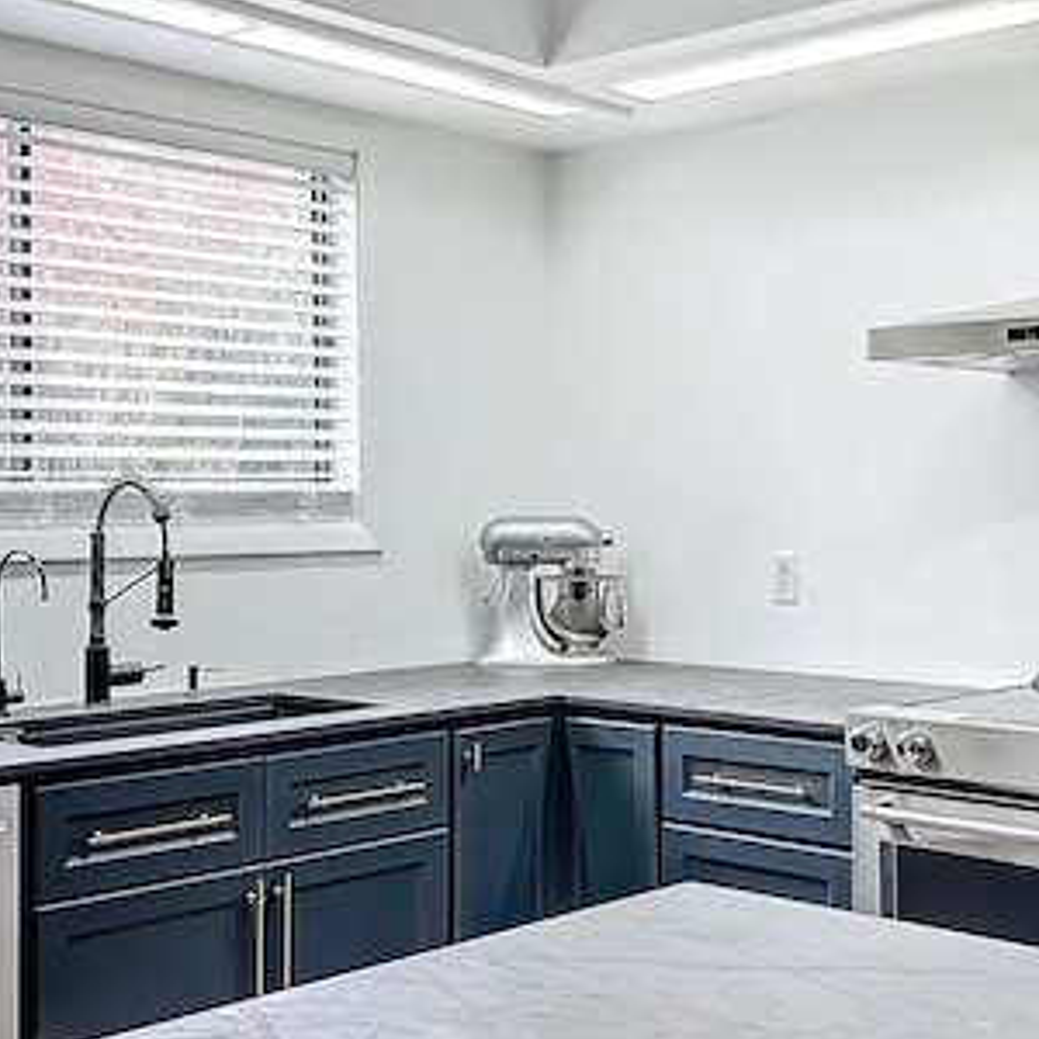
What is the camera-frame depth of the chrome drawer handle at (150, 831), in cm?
283.2
